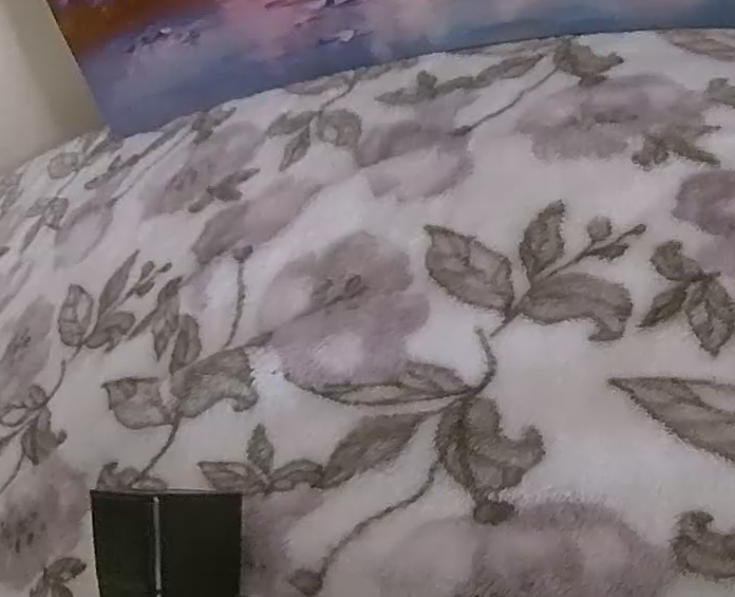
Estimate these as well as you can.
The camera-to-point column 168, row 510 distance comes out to 169mm.
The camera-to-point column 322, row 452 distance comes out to 205mm.
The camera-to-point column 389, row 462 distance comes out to 193mm.
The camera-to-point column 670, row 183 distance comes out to 217mm.
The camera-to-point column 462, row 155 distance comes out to 266mm.
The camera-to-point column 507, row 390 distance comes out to 191mm.
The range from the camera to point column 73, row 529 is 234mm.
